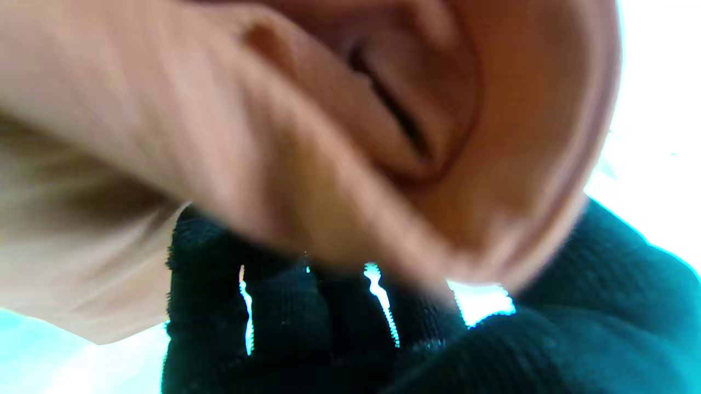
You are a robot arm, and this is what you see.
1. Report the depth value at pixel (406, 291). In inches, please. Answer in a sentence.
The distance from the camera to pixel (406, 291) comes out to 3.9 in.
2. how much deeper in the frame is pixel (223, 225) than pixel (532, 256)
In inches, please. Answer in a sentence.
Measured from the camera, pixel (223, 225) sits behind pixel (532, 256) by 0.9 in.
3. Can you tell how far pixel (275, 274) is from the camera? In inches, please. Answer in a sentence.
As far as I can tell, pixel (275, 274) is 3.6 in from the camera.
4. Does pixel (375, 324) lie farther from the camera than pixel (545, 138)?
yep
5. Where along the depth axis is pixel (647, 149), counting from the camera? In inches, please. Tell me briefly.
Along the camera's viewing axis, pixel (647, 149) is 34.3 in out.
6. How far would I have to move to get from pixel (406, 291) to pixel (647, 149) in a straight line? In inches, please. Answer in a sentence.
A string stretched from pixel (406, 291) to pixel (647, 149) would measure 45.8 in.
